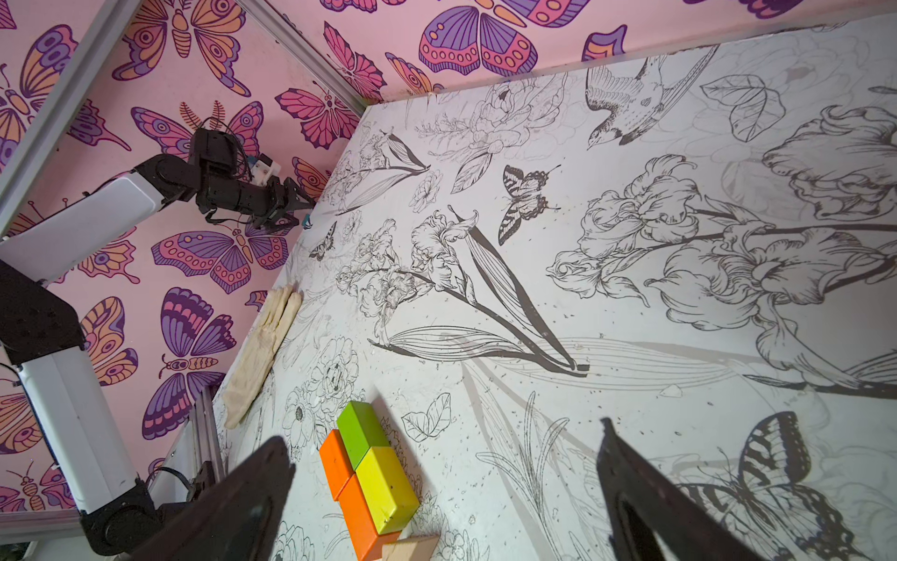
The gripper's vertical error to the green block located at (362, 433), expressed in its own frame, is 0.191 m down.
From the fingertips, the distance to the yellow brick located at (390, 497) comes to 0.223 m.
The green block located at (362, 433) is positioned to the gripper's left.
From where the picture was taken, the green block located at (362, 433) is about 0.322 m away.
